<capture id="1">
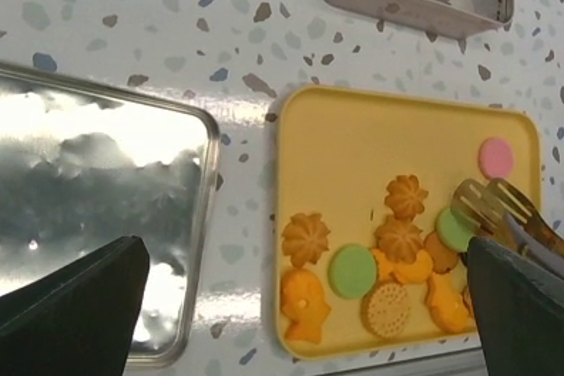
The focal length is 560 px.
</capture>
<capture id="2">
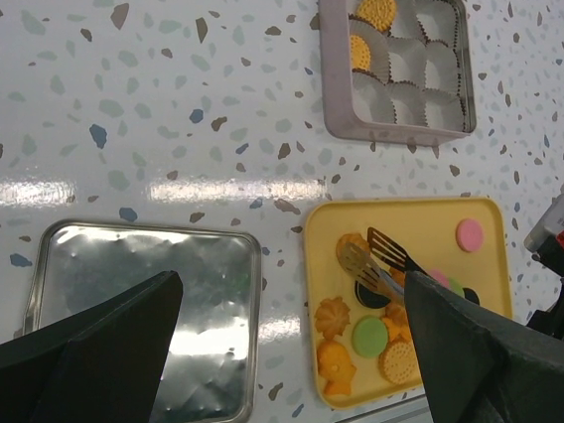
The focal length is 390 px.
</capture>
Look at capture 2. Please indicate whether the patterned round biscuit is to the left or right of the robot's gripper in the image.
right
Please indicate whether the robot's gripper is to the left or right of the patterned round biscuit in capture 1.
left
